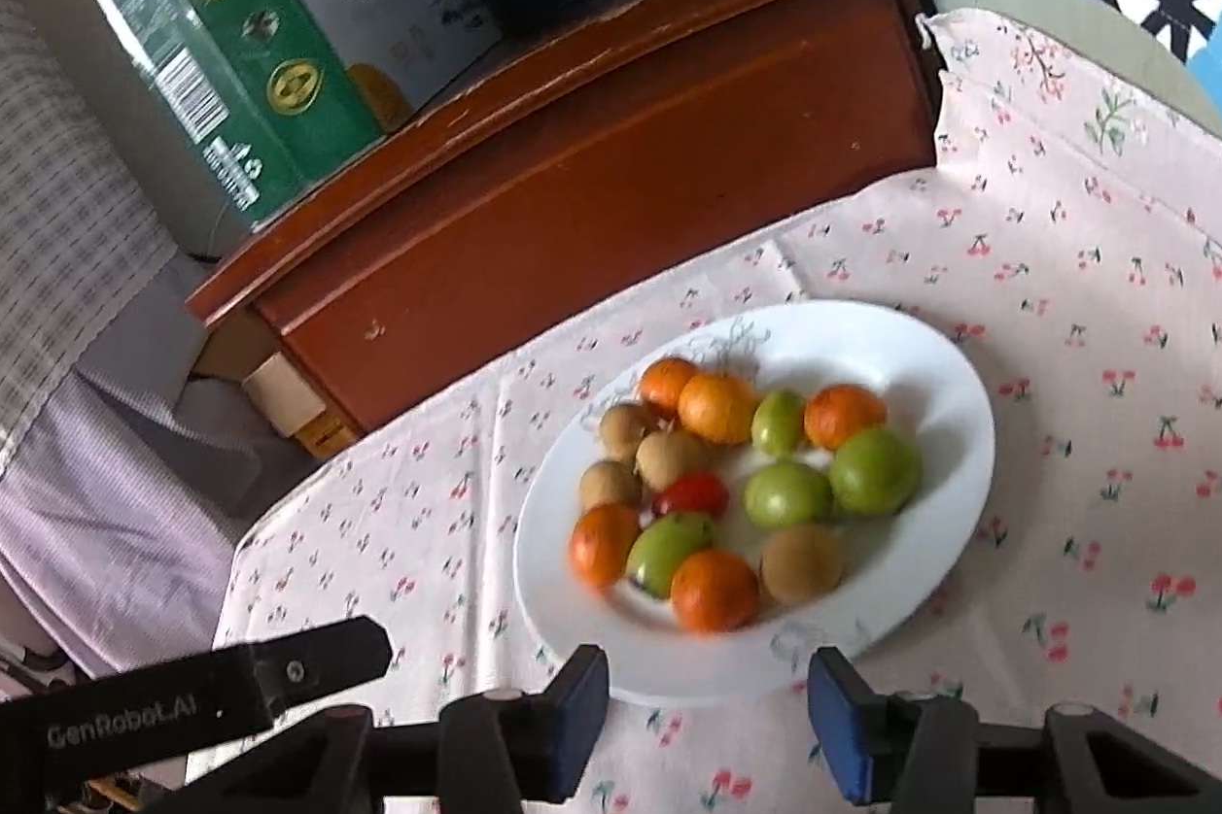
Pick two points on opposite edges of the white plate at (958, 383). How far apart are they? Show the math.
Real span ≈ 20.0 cm
Edges: (518, 605), (988, 399)
Span in pixels = √((988 - 518)² + (605 - 399)²) = 513 px
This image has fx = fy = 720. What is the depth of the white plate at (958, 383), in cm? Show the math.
Depth = focal length × real span / span in pixels = 720 × 20.0 / 513 = 28.1 cm
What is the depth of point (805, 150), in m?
0.38
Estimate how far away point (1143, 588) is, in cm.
19.4
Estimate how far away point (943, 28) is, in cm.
30.7
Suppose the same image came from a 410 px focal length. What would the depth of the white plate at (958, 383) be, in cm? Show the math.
Depth = focal length × real span / span in pixels = 410 × 20.0 / 513 = 16.0 cm
